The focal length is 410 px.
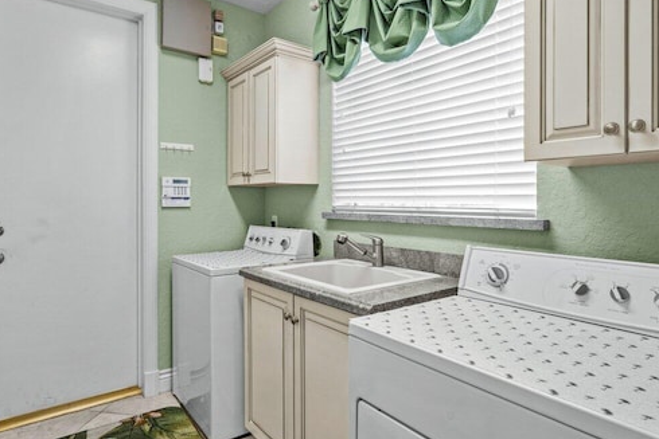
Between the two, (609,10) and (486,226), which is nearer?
(609,10)

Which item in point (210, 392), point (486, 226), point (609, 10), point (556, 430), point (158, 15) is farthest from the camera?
point (158, 15)

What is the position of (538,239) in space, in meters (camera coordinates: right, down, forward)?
(0.75, 0.07, 1.53)

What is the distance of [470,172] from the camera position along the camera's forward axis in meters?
1.76

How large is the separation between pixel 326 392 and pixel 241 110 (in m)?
1.83

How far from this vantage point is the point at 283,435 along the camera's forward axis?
5.73 feet

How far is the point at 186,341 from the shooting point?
2334 mm

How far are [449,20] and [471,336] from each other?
4.02 feet

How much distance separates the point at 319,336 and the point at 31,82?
2.07 metres

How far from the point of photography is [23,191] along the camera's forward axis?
214 centimetres

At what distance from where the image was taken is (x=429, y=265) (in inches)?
73.7

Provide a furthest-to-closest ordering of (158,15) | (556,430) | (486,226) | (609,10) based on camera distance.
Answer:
(158,15) > (486,226) > (609,10) > (556,430)

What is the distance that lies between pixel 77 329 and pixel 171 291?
1.82ft

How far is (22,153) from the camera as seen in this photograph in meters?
2.12

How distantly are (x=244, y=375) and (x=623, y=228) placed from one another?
1.72m

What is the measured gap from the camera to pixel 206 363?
206cm

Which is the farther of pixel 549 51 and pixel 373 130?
pixel 373 130

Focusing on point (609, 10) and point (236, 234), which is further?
point (236, 234)

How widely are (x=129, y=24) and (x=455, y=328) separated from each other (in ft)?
8.37

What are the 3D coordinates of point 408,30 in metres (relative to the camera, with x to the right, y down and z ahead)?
(0.34, -0.84, 1.80)

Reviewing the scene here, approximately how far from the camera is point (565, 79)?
1132 millimetres

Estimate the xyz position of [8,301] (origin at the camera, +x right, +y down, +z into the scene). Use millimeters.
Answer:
(-1722, 439, 2121)

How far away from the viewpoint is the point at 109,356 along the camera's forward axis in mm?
2461
